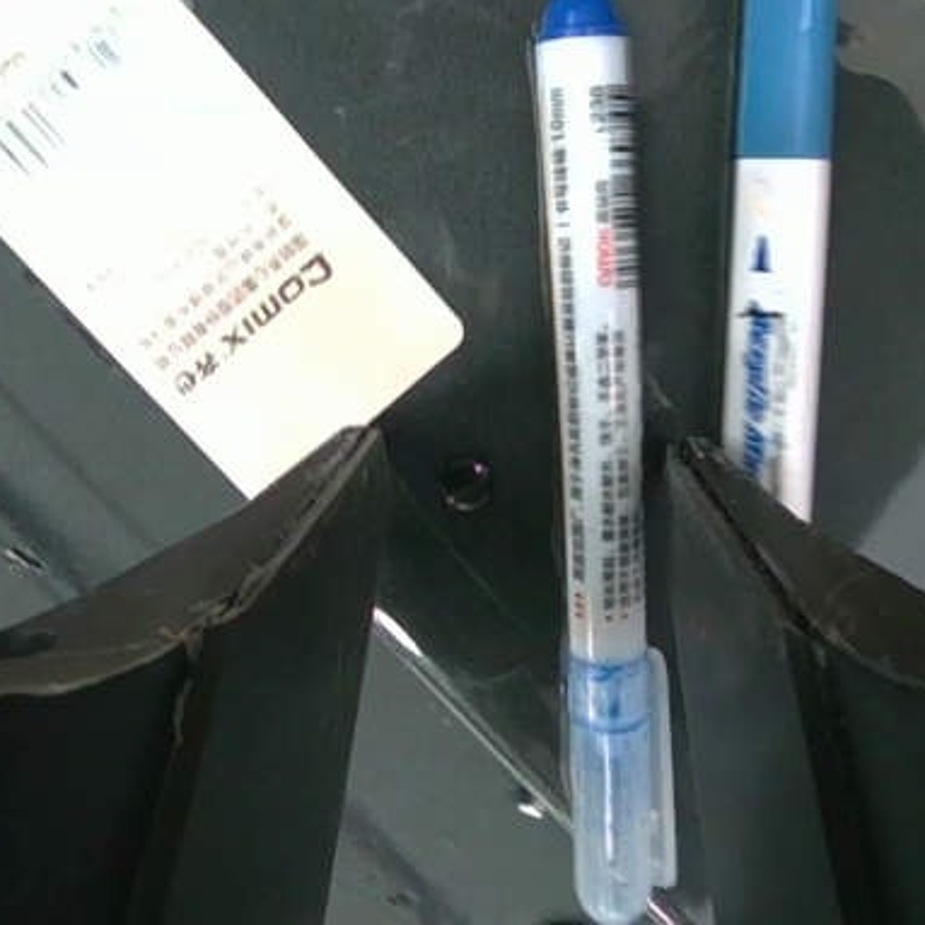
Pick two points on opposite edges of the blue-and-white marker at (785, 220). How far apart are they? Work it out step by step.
Physical size ≈ 1.3 cm
Edge pixels: (731, 218), (826, 222)
Size in the image = √((826 - 731)² + (222 - 218)²) = 95 px
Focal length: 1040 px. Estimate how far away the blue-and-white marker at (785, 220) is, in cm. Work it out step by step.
Distance = focal length × physical size / size in the image = 1040 × 1.3 / 95 = 14.2 cm
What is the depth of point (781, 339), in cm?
14.5
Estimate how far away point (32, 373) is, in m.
0.219
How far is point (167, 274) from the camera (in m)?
0.150
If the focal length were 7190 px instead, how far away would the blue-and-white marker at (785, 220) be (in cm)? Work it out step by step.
Distance = focal length × physical size / size in the image = 7190 × 1.3 / 95 = 98.4 cm
